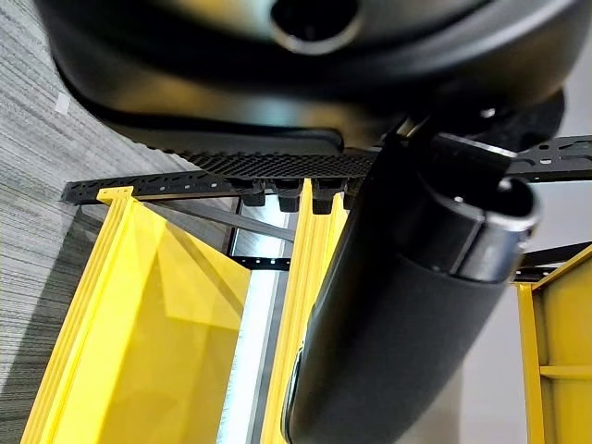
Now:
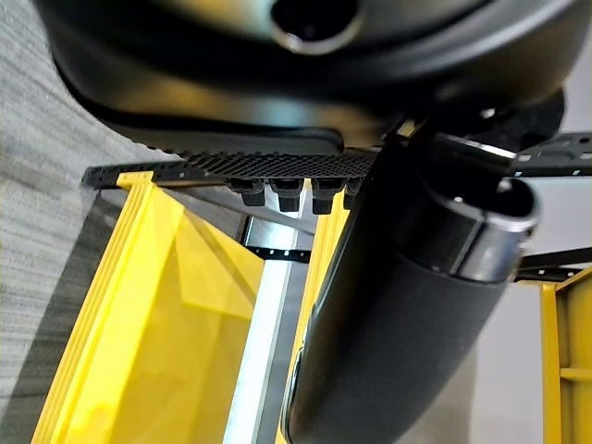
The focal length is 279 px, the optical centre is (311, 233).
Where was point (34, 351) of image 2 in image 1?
[15, 373]
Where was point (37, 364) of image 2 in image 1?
[18, 387]
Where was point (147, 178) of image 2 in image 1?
[127, 192]
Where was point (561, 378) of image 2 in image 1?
[542, 376]
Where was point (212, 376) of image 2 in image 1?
[199, 390]
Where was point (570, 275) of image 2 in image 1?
[545, 274]
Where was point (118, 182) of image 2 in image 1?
[99, 197]
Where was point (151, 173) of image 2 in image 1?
[131, 188]
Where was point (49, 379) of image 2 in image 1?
[30, 401]
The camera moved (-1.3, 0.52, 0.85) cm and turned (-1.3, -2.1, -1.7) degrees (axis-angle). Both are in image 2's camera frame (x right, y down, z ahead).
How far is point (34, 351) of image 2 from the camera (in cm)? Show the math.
Same point in image 1: (15, 373)
Lens distortion: too large to triangulate
Depth ≈ 52.2 cm
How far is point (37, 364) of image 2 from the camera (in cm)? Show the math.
Same point in image 1: (18, 387)
Lens distortion: too large to triangulate
Depth ≈ 52.5 cm
